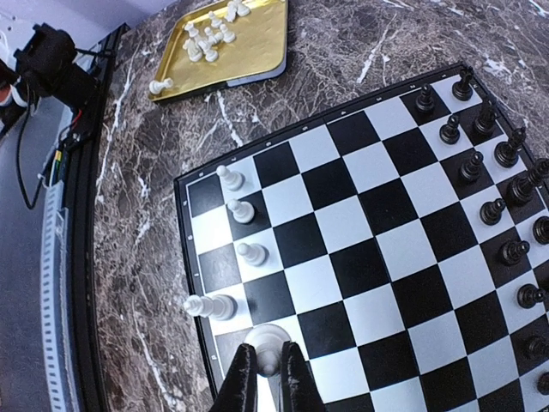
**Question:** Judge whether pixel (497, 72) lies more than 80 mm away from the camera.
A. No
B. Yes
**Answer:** B

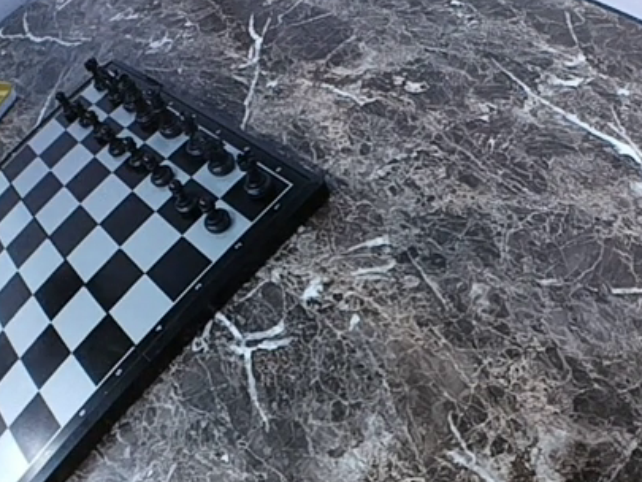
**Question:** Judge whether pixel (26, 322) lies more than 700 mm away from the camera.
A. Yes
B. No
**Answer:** B

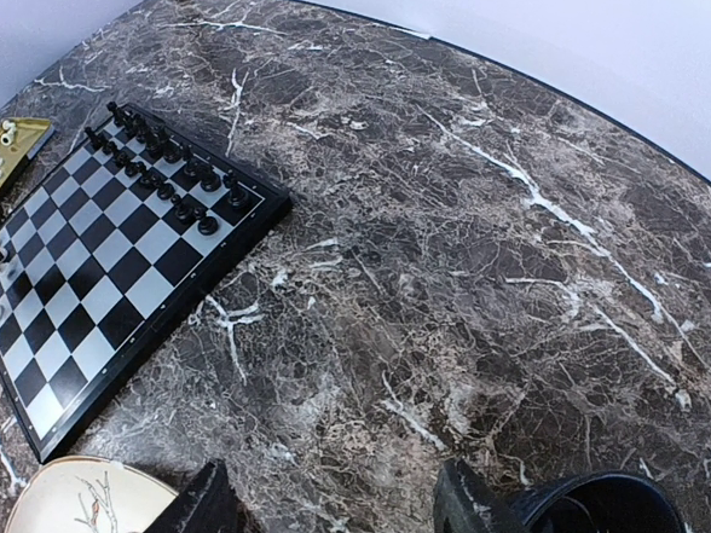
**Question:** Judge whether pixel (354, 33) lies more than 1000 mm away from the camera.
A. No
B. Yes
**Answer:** A

